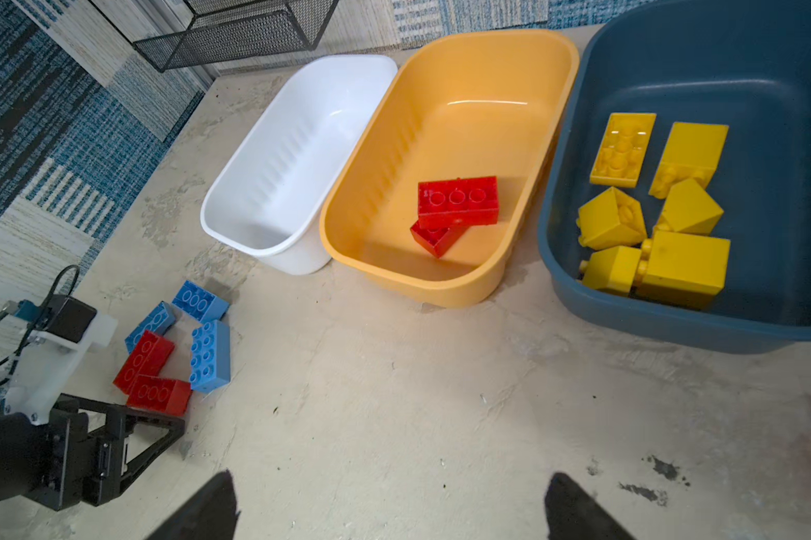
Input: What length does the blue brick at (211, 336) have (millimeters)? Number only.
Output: 68
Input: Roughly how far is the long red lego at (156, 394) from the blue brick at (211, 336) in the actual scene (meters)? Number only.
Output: 0.077
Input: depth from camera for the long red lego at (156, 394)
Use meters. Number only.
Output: 0.357
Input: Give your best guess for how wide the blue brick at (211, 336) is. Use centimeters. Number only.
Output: 3.8
